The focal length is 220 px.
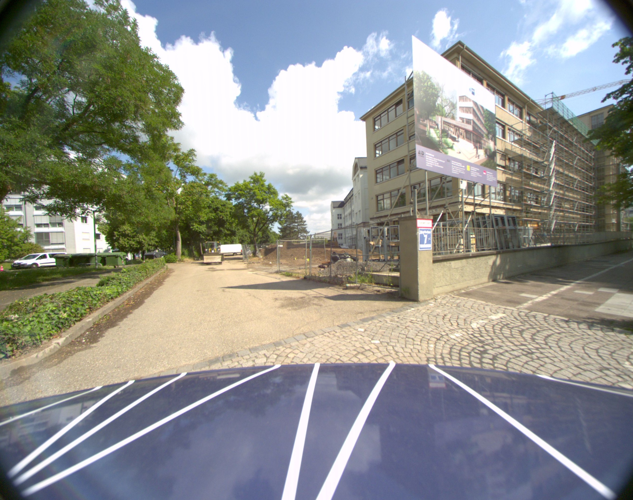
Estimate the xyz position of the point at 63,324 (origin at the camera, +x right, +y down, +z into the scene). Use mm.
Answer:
(-4048, 1146, 3536)

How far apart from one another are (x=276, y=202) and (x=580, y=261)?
1046 inches

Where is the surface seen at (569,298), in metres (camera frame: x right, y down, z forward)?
(6.16, 1.13, 5.43)

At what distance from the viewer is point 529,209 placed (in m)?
32.6

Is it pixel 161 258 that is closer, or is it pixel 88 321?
pixel 88 321

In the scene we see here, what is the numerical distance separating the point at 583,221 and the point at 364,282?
6987 cm

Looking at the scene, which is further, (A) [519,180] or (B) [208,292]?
(A) [519,180]

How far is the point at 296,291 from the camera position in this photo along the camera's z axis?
7.68 meters

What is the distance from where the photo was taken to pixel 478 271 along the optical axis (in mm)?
6526

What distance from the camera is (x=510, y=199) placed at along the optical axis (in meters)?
29.3

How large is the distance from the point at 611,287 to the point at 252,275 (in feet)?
46.4

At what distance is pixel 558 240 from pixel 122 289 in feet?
60.4

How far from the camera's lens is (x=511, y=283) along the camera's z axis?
7.11 m

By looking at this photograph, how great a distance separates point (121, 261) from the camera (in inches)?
802

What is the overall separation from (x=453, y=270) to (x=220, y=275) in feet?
40.7

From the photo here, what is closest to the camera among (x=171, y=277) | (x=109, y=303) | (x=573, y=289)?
(x=109, y=303)

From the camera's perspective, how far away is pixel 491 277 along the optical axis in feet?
22.9

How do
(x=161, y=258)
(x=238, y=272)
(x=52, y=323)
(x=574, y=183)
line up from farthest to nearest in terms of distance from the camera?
(x=574, y=183) > (x=161, y=258) > (x=238, y=272) > (x=52, y=323)

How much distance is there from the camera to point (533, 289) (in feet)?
20.9

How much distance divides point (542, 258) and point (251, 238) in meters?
77.2

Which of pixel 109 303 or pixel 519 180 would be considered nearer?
pixel 109 303

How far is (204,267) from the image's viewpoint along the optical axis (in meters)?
19.6

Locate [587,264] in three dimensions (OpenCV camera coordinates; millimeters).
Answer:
(14516, 615, 11943)
